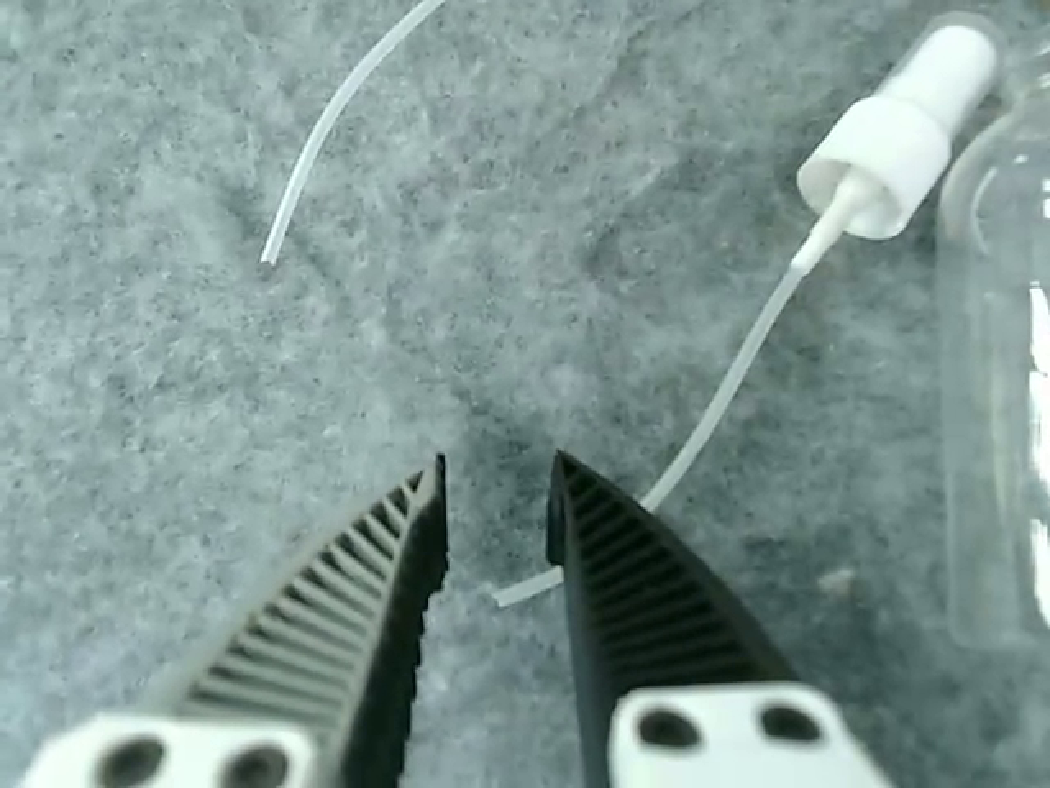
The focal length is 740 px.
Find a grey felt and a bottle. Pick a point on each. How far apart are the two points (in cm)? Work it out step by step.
Grey felt: pixel (552, 220), depth ≈ 15.9 cm
Bottle: pixel (993, 233), depth ≈ 14.3 cm
Difference in the image plane ≈ 8.4 cm
Depth difference = 15.9 − 14.3 = 1.6 cm
Total distance = √(difference in the image plane² + depth difference²) = √(8.4² + 1.6²) = 8.6 cm
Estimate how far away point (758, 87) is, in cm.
15.8
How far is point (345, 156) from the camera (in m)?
0.168
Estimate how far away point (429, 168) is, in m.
0.165
